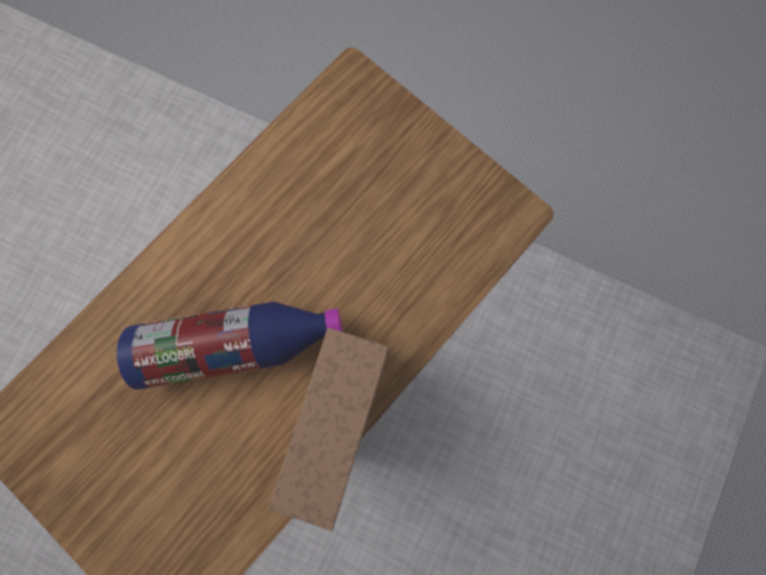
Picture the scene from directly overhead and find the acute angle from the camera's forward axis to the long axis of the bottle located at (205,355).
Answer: approximately 82 deg
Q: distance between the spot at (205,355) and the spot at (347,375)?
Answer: approximately 194 mm
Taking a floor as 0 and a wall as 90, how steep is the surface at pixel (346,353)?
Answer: approximately 0 deg
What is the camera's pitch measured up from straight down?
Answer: approximately 9 deg
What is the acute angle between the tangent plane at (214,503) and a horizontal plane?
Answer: approximately 0 deg
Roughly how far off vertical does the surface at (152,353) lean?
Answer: approximately 86 deg
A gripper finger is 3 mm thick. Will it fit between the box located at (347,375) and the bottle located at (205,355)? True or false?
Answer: true
